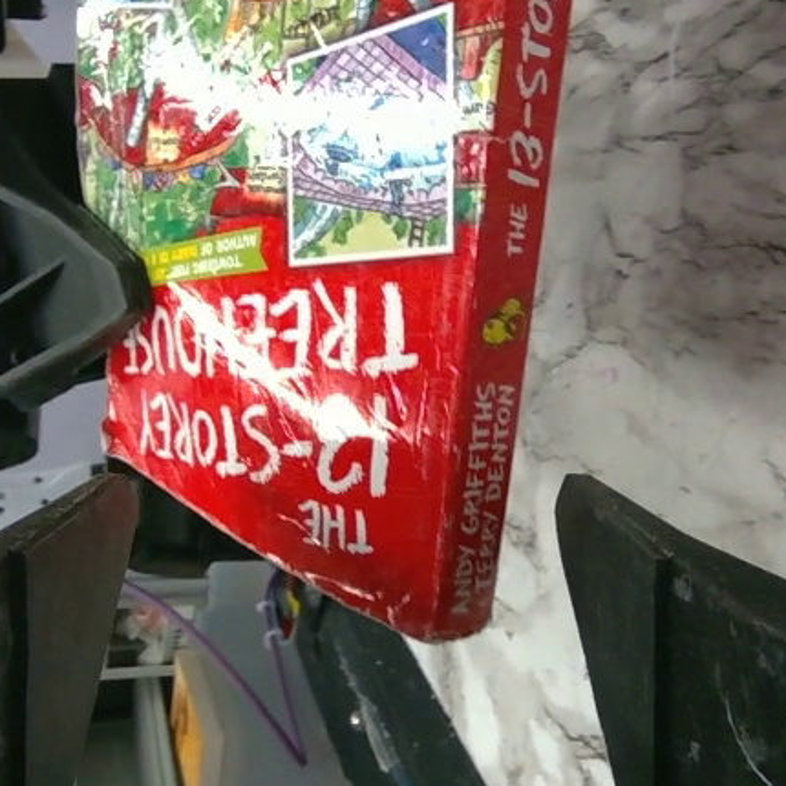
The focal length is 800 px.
Q1. Is the floral book less than 1 in away from the gripper tips or not?
A1. No.

